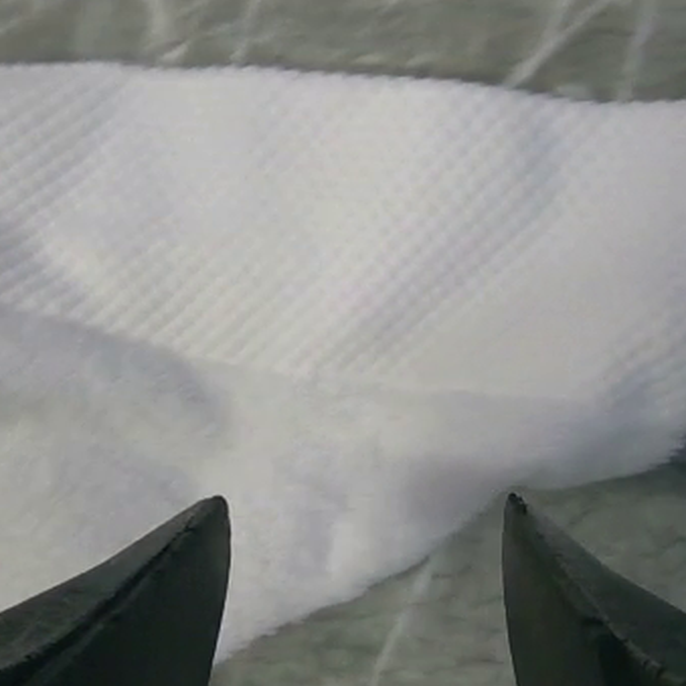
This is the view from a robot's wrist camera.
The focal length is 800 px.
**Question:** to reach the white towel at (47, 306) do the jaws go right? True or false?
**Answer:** false

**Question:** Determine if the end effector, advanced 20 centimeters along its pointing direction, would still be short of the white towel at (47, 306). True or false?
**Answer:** false

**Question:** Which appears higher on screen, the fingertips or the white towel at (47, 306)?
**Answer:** the white towel at (47, 306)

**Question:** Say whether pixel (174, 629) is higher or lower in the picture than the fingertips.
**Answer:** lower

